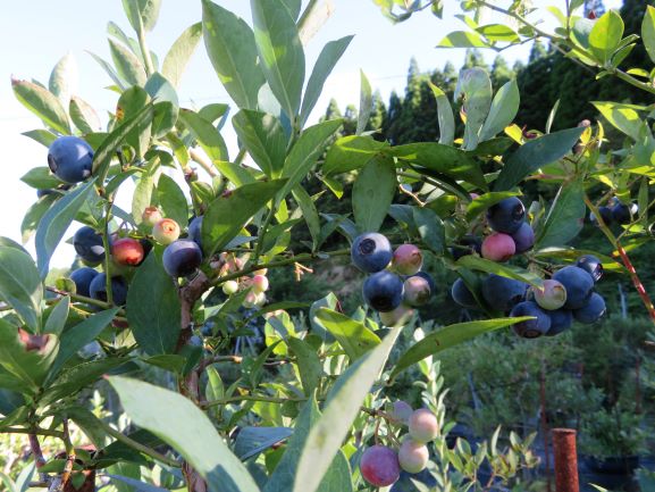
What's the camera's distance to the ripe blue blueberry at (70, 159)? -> Somewhere near 32.2 centimetres.
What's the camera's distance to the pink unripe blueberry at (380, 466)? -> Somewhere near 36.6 centimetres.
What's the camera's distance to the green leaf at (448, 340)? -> Somewhere near 27.5 centimetres.
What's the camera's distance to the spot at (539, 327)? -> Somewhere near 36.2 centimetres.
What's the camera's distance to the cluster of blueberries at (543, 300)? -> Somewhere near 36.5 centimetres.
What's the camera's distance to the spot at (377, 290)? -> Somewhere near 32.8 centimetres.
